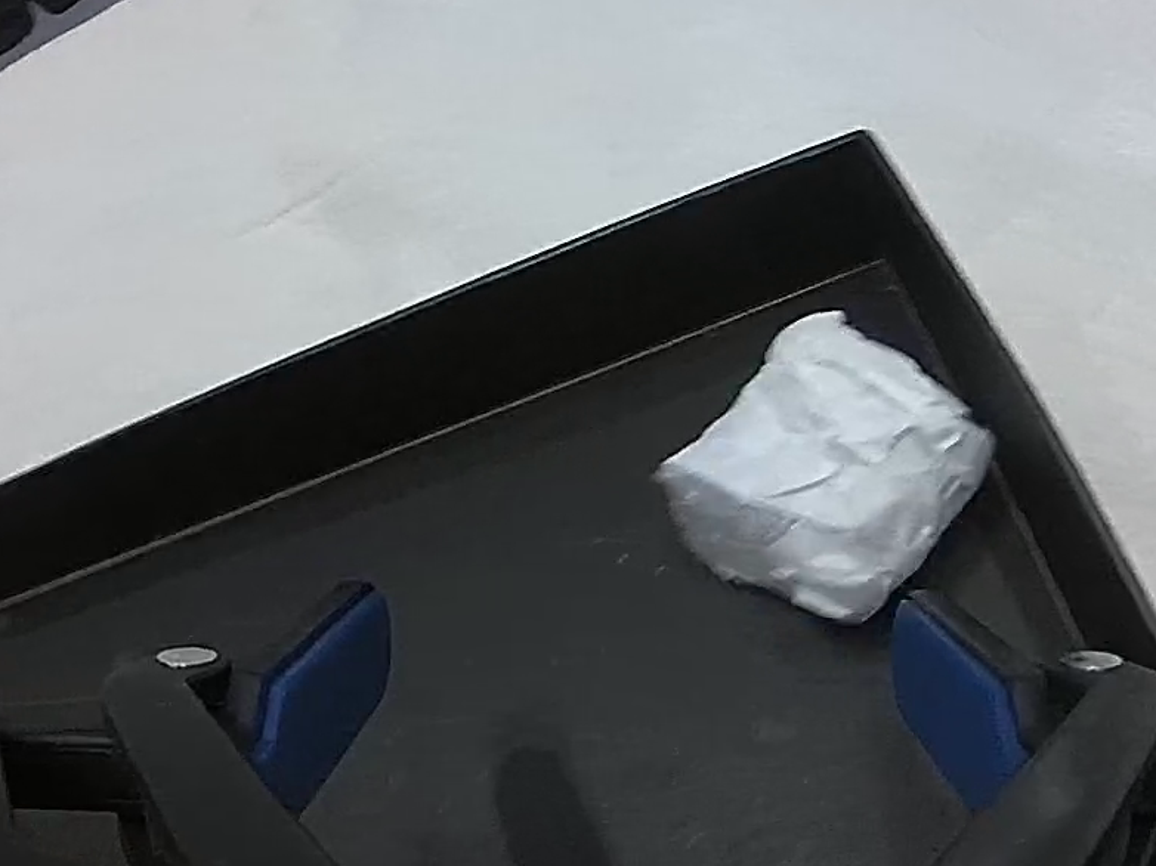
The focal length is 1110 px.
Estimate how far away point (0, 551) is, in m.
0.226
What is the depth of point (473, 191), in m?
0.300
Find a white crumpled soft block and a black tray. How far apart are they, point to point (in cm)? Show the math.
White crumpled soft block: at (830, 473), depth: about 16.5 cm
Black tray: at (549, 547), depth: about 20.4 cm
Gap across the image: about 4.9 cm
Depth gap = 20.4 - 16.5 = 3.9 cm
Total distance = sqrt(gap across the image^2 + depth gap^2) = sqrt(4.9^2 + 3.9^2) = 6.3 cm
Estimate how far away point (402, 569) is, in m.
0.210
